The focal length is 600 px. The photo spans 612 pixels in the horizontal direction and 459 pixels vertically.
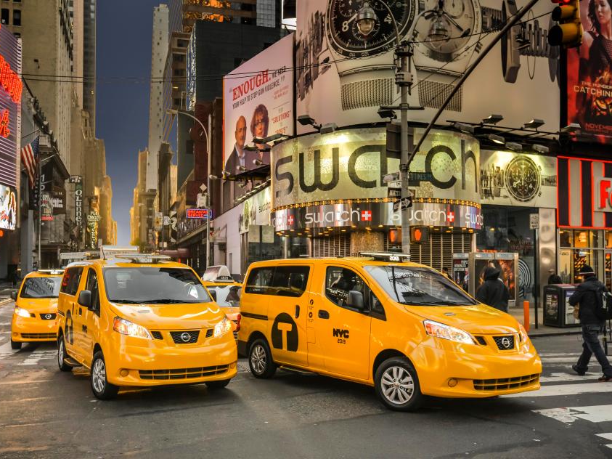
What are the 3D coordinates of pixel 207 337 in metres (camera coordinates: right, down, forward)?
(-1.33, 1.46, 8.15)

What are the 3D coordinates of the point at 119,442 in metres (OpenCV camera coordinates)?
(-1.92, 2.20, 6.18)

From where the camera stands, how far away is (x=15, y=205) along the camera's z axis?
52139 mm

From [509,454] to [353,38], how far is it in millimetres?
22791

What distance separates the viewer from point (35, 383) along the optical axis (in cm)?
944

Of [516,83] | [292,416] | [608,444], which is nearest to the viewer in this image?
[608,444]

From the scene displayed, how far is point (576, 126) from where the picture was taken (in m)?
27.3

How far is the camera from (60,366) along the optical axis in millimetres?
10483

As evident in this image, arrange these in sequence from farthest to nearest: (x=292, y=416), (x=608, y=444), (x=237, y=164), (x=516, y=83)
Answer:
(x=237, y=164) → (x=516, y=83) → (x=292, y=416) → (x=608, y=444)

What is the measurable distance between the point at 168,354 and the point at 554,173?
85.9ft

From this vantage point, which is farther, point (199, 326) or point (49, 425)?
point (199, 326)

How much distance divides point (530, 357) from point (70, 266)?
25.8 feet

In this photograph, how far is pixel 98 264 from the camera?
30.3 ft

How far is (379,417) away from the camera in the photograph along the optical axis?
7.23m

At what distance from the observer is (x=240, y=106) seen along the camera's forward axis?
135 feet

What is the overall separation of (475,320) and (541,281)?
2330 cm

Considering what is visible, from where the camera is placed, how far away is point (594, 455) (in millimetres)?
5879

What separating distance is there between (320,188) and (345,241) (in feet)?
8.87

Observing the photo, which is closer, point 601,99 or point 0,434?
point 0,434

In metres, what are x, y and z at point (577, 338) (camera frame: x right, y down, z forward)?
(7.20, 2.90, 16.21)

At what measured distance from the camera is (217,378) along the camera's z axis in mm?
8114

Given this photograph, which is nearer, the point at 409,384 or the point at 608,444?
the point at 608,444

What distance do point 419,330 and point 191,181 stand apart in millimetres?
68941
